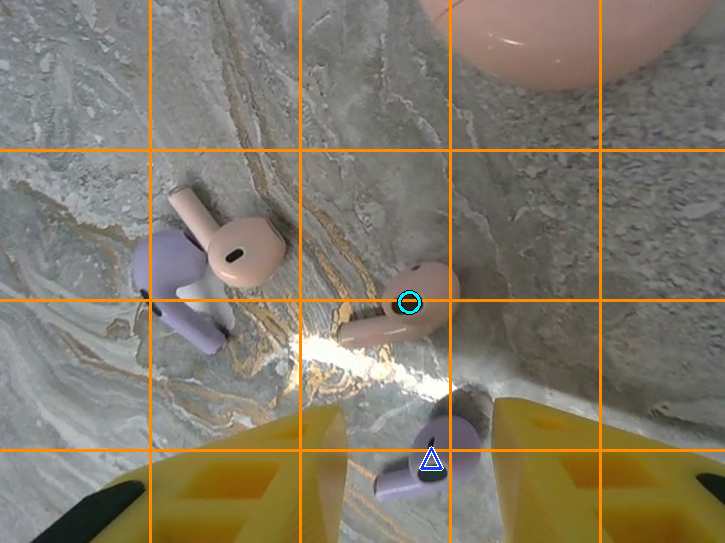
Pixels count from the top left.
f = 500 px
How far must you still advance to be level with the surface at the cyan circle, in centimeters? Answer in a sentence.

The along-axis distance from the fingertips to the surface at the cyan circle works out to 1.0 centimetres.

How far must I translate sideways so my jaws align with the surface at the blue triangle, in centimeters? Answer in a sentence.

To line the gripper up with the surface at the blue triangle, it needs to move 0.3 centimetres to the right.

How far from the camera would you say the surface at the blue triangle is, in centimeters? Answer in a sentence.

In this image, the depth of the surface at the blue triangle is roughly 10.1 centimetres.

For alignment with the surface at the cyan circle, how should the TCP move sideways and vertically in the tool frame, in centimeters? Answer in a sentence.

The planar move that aligns the end effector with the surface at the cyan circle is 0.2 centimetres to the left and 2.1 centimetres up.

